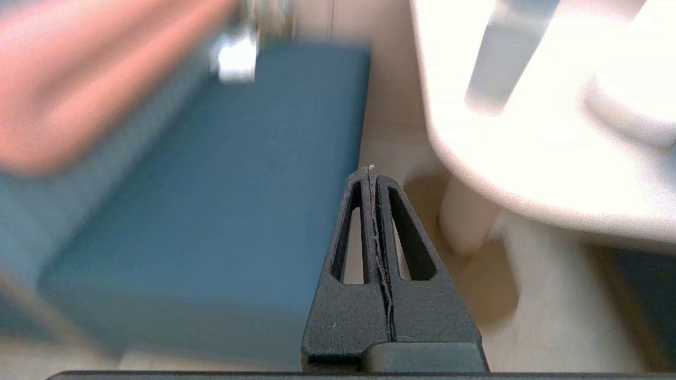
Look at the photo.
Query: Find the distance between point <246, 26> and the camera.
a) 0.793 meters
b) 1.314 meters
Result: b)
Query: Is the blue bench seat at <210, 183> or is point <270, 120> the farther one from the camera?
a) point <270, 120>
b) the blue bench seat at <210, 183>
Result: a)
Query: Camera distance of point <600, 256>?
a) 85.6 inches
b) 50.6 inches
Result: b)
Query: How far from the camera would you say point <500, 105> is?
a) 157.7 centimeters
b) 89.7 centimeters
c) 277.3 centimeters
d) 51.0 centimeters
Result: d)
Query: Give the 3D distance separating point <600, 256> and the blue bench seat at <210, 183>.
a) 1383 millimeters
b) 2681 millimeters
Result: a)
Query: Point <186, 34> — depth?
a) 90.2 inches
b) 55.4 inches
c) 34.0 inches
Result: c)
